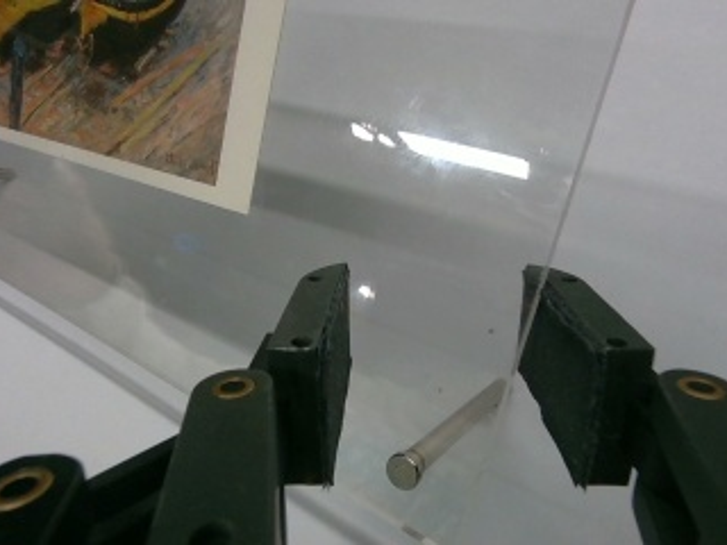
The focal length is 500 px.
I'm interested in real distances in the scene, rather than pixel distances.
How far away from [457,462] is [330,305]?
3.08 inches

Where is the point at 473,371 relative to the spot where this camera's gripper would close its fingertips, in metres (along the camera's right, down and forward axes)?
(0.021, 0.027, 0.054)

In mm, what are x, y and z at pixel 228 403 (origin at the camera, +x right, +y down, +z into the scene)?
(-18, 18, 68)

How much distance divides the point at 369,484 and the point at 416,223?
0.346 ft

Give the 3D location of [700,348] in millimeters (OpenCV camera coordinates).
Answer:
(109, 25, 151)

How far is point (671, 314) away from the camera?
160 millimetres

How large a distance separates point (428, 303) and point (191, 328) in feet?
0.320

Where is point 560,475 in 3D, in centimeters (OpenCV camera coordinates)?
(5.8, 6.0, 14.0)

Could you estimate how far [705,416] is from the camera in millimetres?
60

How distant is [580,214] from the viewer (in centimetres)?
19.3

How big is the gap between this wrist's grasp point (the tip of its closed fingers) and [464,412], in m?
0.059

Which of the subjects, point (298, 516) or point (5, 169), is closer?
point (298, 516)

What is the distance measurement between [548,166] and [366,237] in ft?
0.277

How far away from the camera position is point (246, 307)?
0.206m

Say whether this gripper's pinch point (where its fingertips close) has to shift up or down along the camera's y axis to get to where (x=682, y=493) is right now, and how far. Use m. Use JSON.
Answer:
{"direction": "down", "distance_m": 0.019}

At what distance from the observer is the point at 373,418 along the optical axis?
16.4cm

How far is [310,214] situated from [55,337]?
12.1 cm

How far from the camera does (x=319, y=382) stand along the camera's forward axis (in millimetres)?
76

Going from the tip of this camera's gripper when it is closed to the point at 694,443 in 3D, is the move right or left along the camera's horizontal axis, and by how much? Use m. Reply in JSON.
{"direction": "right", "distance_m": 0.023}

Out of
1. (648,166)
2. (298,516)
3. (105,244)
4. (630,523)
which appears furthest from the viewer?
(105,244)

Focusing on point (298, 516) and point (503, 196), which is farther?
point (503, 196)

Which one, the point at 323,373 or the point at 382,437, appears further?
the point at 382,437

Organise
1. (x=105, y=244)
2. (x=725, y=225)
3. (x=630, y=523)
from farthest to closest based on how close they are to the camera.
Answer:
(x=105, y=244), (x=725, y=225), (x=630, y=523)

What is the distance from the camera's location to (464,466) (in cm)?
14.1

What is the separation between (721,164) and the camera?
192 mm

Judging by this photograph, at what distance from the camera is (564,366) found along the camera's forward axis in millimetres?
80
